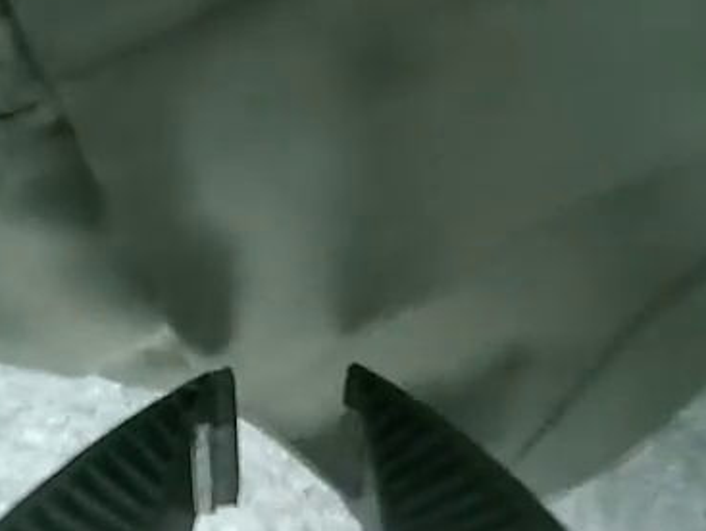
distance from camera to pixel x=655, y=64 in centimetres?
~13.4 cm
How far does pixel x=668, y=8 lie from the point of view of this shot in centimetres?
~13.0 cm
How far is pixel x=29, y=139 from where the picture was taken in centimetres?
~11.6 cm
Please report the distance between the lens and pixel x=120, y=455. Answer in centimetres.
~10.9 cm
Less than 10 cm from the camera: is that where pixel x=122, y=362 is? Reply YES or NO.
NO
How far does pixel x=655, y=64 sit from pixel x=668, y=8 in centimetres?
~0.8 cm
